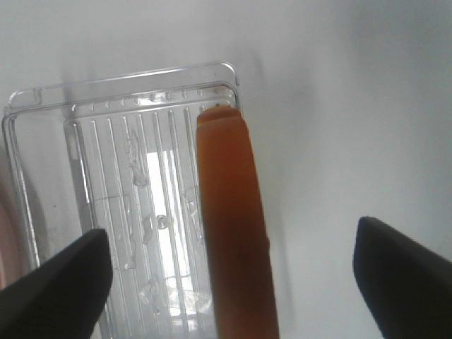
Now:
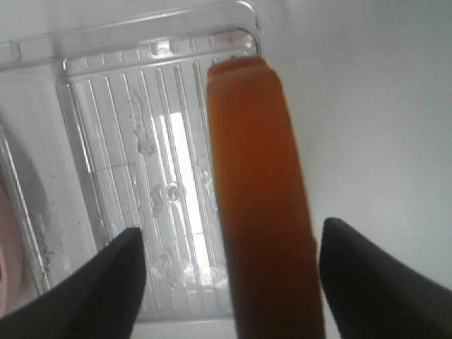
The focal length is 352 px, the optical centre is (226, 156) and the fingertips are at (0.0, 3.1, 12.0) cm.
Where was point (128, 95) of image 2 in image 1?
[127, 134]
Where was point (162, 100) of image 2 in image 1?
[156, 139]
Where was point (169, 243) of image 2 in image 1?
[156, 269]
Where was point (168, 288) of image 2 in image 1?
[154, 312]
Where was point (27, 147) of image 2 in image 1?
[36, 178]
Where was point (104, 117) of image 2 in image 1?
[105, 153]
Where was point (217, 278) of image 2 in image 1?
[199, 303]
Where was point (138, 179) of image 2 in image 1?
[132, 208]
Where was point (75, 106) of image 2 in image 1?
[79, 143]
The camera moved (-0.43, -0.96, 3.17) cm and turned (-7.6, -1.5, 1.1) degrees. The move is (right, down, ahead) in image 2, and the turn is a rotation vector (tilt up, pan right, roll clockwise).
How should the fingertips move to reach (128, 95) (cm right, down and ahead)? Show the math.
In image 1: (127, 134)
Lens distortion: small
Without the rotation = (127, 134) rotated by (7.6, 1.5, -1.1) degrees = (134, 89)
Disparity in x = 134 - 128 = 6 px, too small to triangulate
Estimated depth ≈ 20.5 cm
Right of the camera = (x - centre x) × depth / focal length = (128 - 226) × 20.5 / 352 = -5.7 cm
Down from the camera = (y - centre y) × depth / focal length = (95 - 156) × 20.5 / 352 = -3.6 cm
From the fingertips = (right, down, depth) - fingertips = (-5.7, -3.6, 20.5) - (0.0, 3.1, 12.0) = (-5.7, -6.7, 8.5) cm
Between the fingers? no
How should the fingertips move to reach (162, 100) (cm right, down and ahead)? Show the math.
In image 1: (156, 139)
Lens distortion: small
Without the rotation = (156, 139) rotated by (7.6, 1.5, -1.1) degrees = (164, 93)
Disparity in y = 93 - 100 = -7 px, too small to triangulate
Estimated depth ≈ 20.3 cm
Right of the camera = (x - centre x) × depth / focal length = (162 - 226) × 20.3 / 352 = -3.7 cm
Down from the camera = (y - centre y) × depth / focal length = (100 - 156) × 20.3 / 352 = -3.2 cm
From the fingertips = (right, down, depth) - fingertips = (-3.7, -3.2, 20.3) - (0.0, 3.1, 12.0) = (-3.7, -6.3, 8.3) cm
Between the fingers? no
